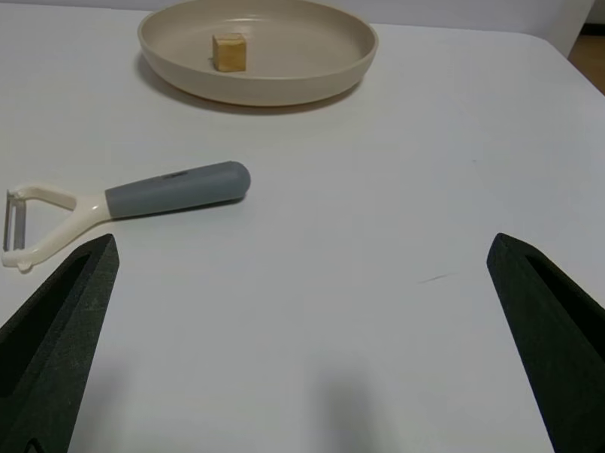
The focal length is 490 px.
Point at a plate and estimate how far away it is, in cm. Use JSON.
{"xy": [310, 43], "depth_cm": 50.3}
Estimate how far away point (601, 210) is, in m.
0.324
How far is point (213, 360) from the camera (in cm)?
21.7
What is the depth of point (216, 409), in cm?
19.9
